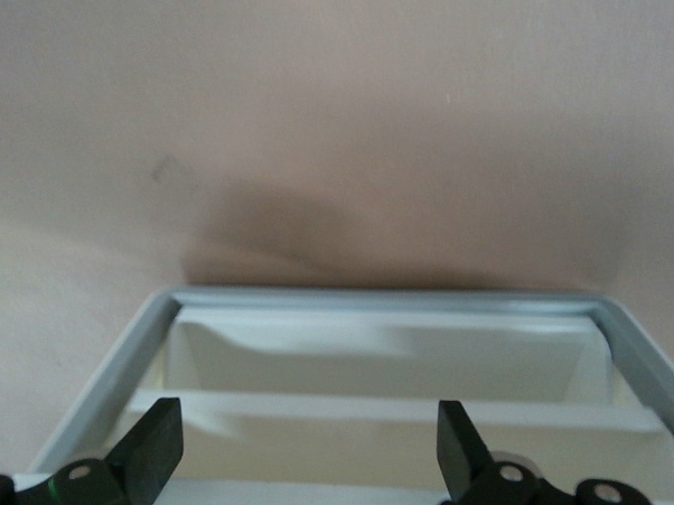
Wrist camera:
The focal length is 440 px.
### What's the depth of the drawer fronts near column 390, row 407 in this frame, in inches?
The depth is 8 inches.

### Is the spot at column 289, row 8 further back in the scene than the spot at column 150, row 199?
no

### Find the distance between the spot at column 658, row 234 and the camera. I need it in inches.
The spot at column 658, row 234 sits about 9 inches away.

### Depth to the spot at column 498, row 422, please. I need it in inches.
Depth: 8 inches.

### Tell me: the spot at column 13, row 78 or the spot at column 156, row 441, which is nearer the camera?
The closer one is the spot at column 156, row 441.

### Say the depth of the spot at column 223, row 124. I need it in inches.
The camera is 9 inches from the spot at column 223, row 124.

### The spot at column 223, row 124 and the drawer fronts near column 390, row 407: distance, in inches?
Just about 6 inches.

